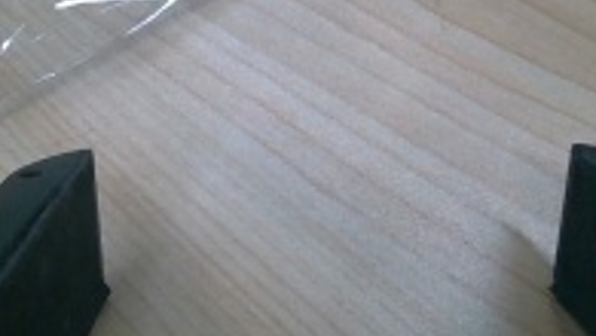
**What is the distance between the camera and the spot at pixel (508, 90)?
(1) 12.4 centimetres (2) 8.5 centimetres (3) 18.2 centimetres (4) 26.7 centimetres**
(1) 12.4 centimetres

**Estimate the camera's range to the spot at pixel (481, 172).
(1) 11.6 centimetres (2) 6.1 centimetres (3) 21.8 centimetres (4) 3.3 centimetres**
(1) 11.6 centimetres

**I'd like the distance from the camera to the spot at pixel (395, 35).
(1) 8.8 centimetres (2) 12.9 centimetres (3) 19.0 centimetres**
(2) 12.9 centimetres

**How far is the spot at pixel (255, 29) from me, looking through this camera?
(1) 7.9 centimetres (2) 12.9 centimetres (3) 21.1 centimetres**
(2) 12.9 centimetres

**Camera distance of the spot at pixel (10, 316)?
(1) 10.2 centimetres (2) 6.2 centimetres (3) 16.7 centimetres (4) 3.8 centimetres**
(2) 6.2 centimetres

